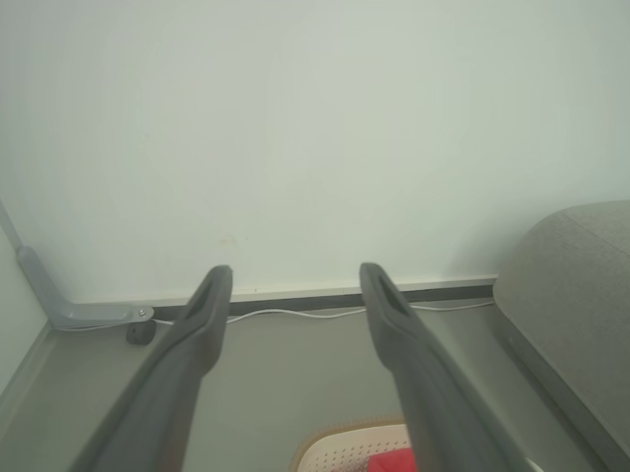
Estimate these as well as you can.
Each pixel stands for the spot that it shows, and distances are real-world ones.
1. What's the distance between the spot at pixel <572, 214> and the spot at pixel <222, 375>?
72.9 cm
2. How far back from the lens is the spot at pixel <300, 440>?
53.3 cm
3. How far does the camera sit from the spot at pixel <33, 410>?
54.1 cm
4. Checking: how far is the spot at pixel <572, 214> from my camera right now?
57.8 cm
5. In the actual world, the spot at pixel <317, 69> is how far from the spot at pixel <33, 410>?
79.6 cm
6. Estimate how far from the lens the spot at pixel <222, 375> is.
63.2 cm
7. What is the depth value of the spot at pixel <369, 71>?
53.1 cm
